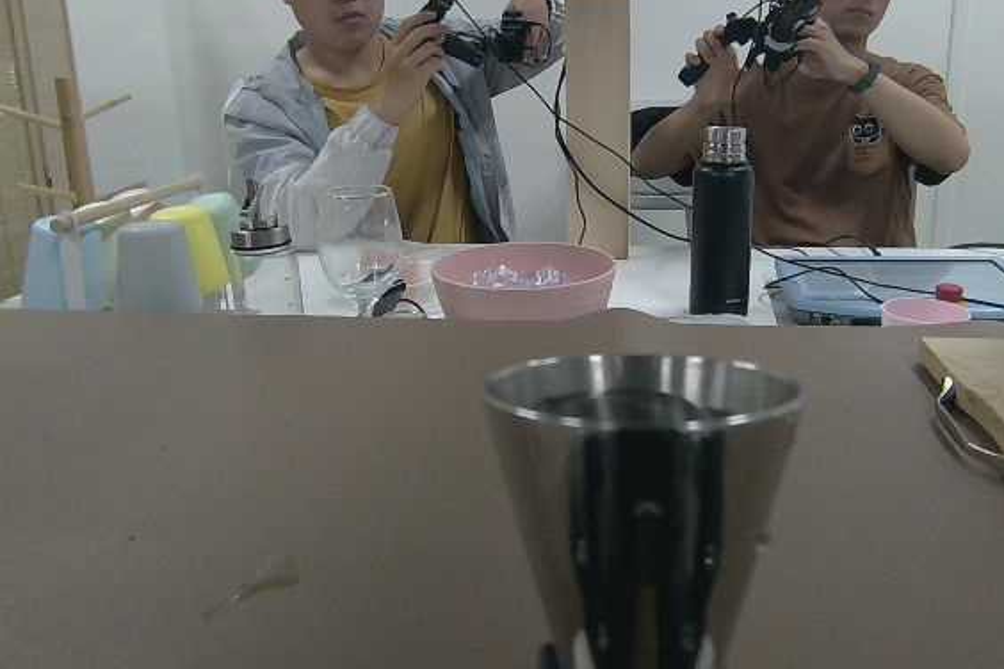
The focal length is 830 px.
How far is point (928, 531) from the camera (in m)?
0.379
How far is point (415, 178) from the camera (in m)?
1.433
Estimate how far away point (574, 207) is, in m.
1.243
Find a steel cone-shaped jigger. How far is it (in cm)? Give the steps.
Pixel: (643, 459)
Endpoints: (517, 512), (768, 512)
Size in pixels = 768 - 517 = 251 px
Actual size ~ 4.0 cm
Distance from the camera = focal length * actual size / size in pixels = 830 * 4.0 / 251 = 13.2 cm
